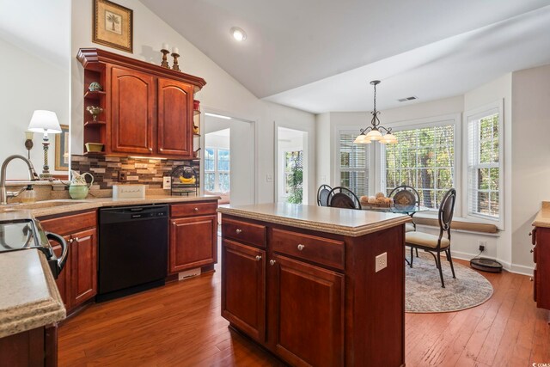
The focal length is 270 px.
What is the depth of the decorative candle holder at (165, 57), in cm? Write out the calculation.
Edge pixels: (164, 48), (165, 67)
Actual size: about 23.8 cm
Size in the image = sqrt((165 - 164)^2 + (67 - 48)^2) = 19 px
Distance from the camera = focal length * actual size / size in the image = 270 * 23.8 / 19 = 338.2 cm
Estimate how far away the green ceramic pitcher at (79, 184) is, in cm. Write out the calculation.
Edge pixels: (76, 171), (76, 199)
Actual size: about 28.7 cm
Size in the image = 199 - 171 = 28 px
Distance from the camera = focal length * actual size / size in the image = 270 * 28.7 / 28 = 276.8 cm
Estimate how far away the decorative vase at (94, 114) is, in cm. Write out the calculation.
Edge pixels: (86, 109), (103, 109)
Actual size: about 17.8 cm
Size in the image = 103 - 86 = 17 px
Distance from the camera = focal length * actual size / size in the image = 270 * 17.8 / 17 = 282.7 cm
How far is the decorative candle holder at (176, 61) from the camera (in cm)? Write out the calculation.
Edge pixels: (175, 52), (176, 70)
Actual size: about 22.7 cm
Size in the image = sqrt((176 - 175)^2 + (70 - 52)^2) = 18 px
Distance from the camera = focal length * actual size / size in the image = 270 * 22.7 / 18 = 340.5 cm
